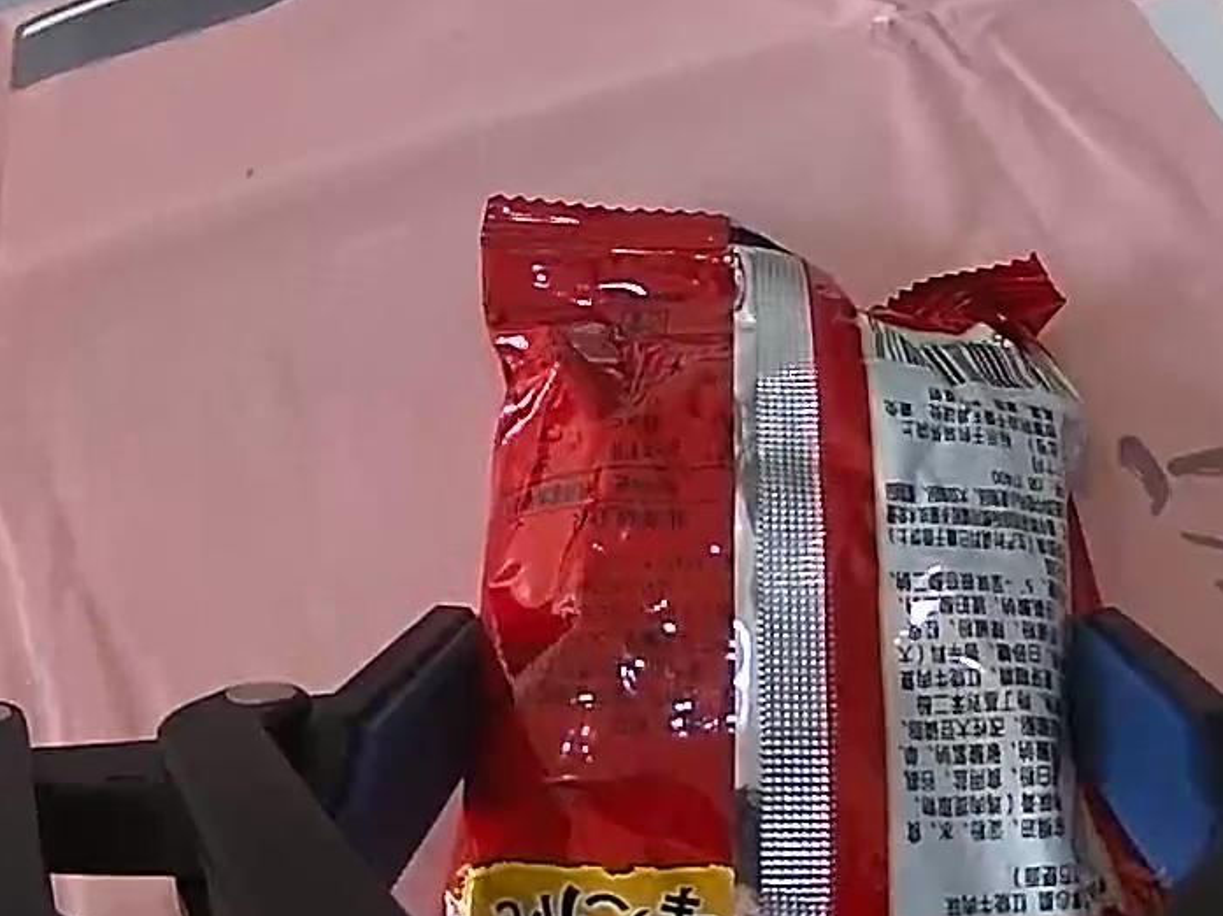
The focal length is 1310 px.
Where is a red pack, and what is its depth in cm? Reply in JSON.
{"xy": [779, 560], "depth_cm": 13.9}
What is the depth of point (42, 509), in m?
0.178
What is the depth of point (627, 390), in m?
0.153
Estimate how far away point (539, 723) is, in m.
0.129
